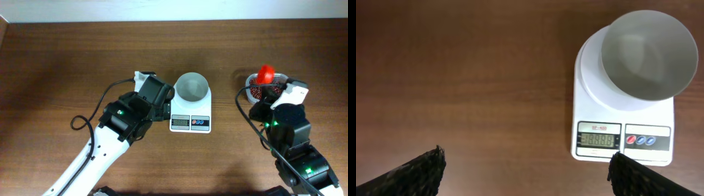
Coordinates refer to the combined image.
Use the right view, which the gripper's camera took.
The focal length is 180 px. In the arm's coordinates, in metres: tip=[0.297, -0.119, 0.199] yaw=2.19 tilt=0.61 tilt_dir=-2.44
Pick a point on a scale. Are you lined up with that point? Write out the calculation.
Scale: at (594, 98)
Spot straight below the gripper: (536, 136)
Gap right in the image ≈ 0.090 m
Gap up in the image ≈ 0.060 m
Image right, in the arm's axes = (cos(yaw), sin(yaw)) = (cos(2.19), sin(2.19)) = (-0.580, 0.814)
Image up, in the arm's axes = (-sin(yaw), cos(yaw)) = (-0.814, -0.580)
Move = gap right × image right + gap up × image up = 0.090 × (-0.580, 0.814) + 0.060 × (-0.814, -0.580) = (-0.101, 0.038) m
Goal = tip + move = (0.297, -0.119) + (-0.101, 0.038) = (0.196, -0.081) m
Distance to move = √((-0.101)² + 0.038²) = 0.108 m
Lined up (within 0.02 m)? 0.108 ≥ 0.02, so no
